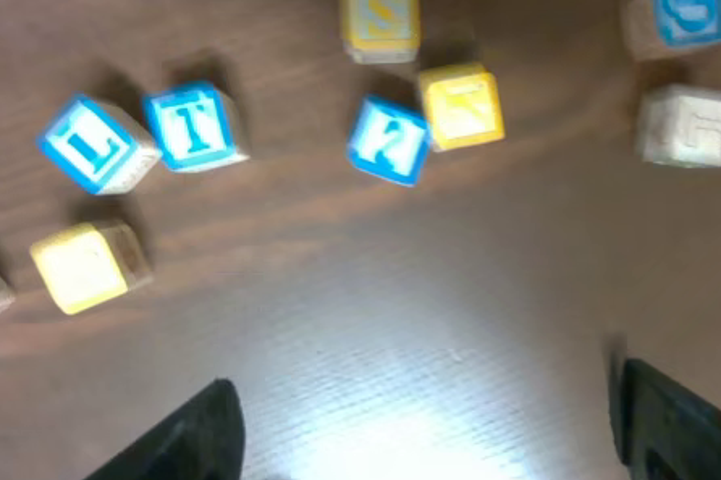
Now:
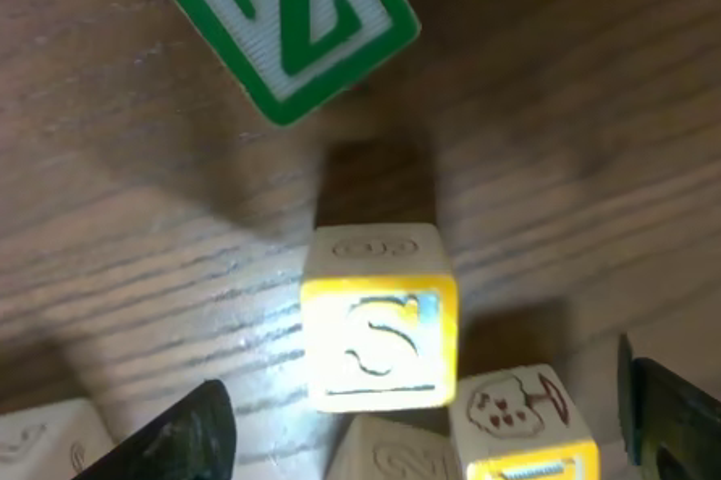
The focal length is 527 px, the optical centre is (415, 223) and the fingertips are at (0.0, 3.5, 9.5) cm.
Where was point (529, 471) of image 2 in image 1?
[460, 91]
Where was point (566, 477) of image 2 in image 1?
[480, 95]
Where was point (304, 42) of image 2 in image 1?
out of view
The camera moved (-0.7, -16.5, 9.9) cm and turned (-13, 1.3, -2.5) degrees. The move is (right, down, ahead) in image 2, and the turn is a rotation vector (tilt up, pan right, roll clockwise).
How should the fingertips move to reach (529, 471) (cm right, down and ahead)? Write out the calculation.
Same point in image 1: (460, 91)
Lens distortion: small
Corrected for the turn = (460, 91) rotated by (13, -1.3, 2.5) degrees = (460, -44)
Disparity in y = -44 - 471 = -515 px
Pixels from centre = -44 - 223 = -267 px
Depth = (focal length * move down - pixels from centre * move ahead) / disparity = (527 * (-16.5) - (-267) * 9.9) / (-515) = (-8695.5 - (-2643.3)) / (-515) = -6052.2 / (-515) = 11.8 cm
Right of the camera = (x - centre x) * depth / focal length = (529 - 415) * 11.8 / 527 = 2.6 cm
Down from the camera = (y - centre y) * depth / focal length = (471 - 223) * 11.8 / 527 = 5.6 cm
From the fingertips = (right, down, depth) - fingertips = (2.6, 5.6, 11.8) - (0.0, 3.5, 9.5) = (2.6, 2.1, 2.3) cm
If I closed now, would that point be between the fingertips? no
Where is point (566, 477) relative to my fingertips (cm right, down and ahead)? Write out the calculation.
Same point in image 1: (480, 95)
Lens distortion: small
Corrected for the turn = (480, 95) rotated by (13, -1.3, 2.5) degrees = (482, -38)
Disparity in y = -38 - 477 = -515 px
Pixels from centre = -38 - 223 = -261 px
Depth = (focal length * move down - pixels from centre * move ahead) / disparity = (527 * (-16.5) - (-261) * 9.9) / (-515) = (-8695.5 - (-2583.9)) / (-515) = -6111.6 / (-515) = 11.9 cm
Right of the camera = (x - centre x) * depth / focal length = (566 - 415) * 11.9 / 527 = 3.4 cm
Down from the camera = (y - centre y) * depth / focal length = (477 - 223) * 11.9 / 527 = 5.7 cm
From the fingertips = (right, down, depth) - fingertips = (3.4, 5.7, 11.9) - (0.0, 3.5, 9.5) = (3.4, 2.2, 2.4) cm
If I closed now, would that point be between the fingertips? no
